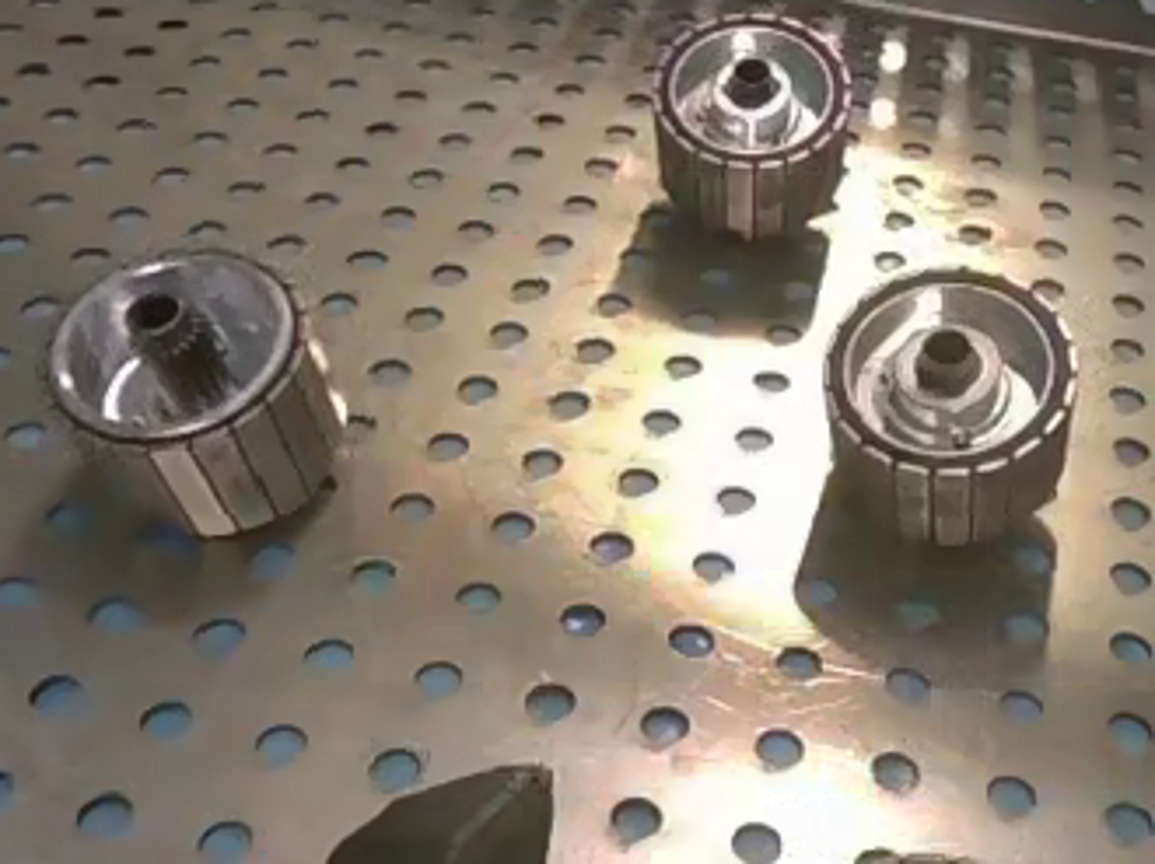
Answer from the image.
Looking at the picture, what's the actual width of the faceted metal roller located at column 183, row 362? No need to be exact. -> 3 cm
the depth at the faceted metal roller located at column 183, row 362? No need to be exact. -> 18 cm
